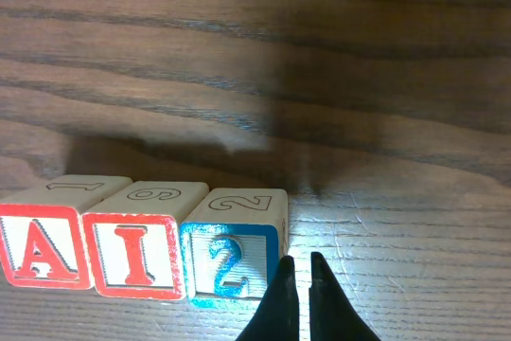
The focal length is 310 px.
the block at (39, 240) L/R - Left
